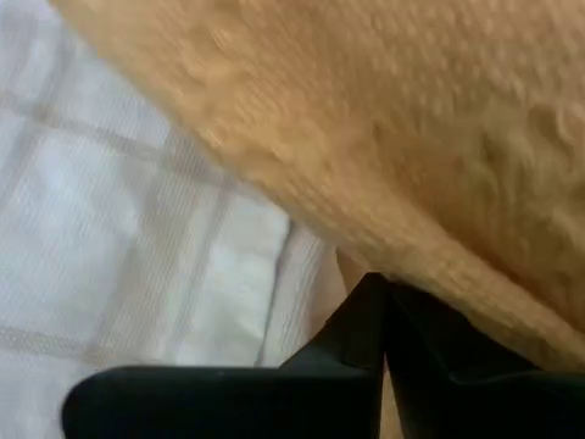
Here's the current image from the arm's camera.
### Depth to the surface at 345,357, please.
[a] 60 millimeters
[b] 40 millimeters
a

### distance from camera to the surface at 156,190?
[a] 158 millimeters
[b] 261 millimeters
a

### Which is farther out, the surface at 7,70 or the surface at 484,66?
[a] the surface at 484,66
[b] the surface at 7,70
b

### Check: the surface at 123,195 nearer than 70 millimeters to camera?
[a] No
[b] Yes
a

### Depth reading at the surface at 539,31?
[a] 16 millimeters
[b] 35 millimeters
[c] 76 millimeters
c

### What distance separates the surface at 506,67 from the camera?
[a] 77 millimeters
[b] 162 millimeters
a

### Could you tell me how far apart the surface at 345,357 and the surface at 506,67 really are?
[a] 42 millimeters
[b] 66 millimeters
b

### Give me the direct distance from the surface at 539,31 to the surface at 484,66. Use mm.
13 millimeters

